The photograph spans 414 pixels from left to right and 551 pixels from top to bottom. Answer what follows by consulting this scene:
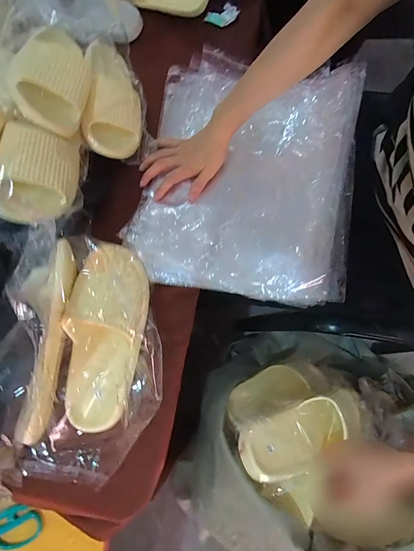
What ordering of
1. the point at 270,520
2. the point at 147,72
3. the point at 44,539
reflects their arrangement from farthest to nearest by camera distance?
the point at 147,72 → the point at 44,539 → the point at 270,520

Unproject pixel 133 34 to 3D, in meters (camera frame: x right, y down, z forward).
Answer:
(-0.149, -0.489, 0.638)

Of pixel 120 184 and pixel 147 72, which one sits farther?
pixel 147 72

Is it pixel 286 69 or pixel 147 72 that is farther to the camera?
pixel 147 72

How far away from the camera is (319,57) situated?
1.388 feet

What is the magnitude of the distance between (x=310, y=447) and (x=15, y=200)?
1.786 ft

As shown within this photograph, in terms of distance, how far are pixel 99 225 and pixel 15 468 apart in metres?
0.37

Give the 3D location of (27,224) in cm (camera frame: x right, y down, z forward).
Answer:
(-24.5, -7.0, 43.0)

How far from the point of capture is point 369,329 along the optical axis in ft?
1.94

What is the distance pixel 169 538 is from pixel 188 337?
768mm

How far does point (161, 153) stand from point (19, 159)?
22.4 centimetres

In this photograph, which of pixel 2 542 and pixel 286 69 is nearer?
pixel 286 69

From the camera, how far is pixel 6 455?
38.7 centimetres

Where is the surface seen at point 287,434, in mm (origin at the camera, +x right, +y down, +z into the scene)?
(120, 237, 470)

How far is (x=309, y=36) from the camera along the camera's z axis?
0.40m

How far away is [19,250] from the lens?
412 millimetres

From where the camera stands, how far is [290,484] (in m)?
0.43

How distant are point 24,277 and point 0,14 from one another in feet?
1.52

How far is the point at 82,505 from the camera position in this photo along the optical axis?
0.43 metres

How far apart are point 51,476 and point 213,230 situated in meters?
0.43

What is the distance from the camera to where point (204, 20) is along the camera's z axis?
65.6cm

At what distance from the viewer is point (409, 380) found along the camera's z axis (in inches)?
30.67

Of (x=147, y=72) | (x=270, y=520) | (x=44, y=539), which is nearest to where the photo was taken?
(x=270, y=520)
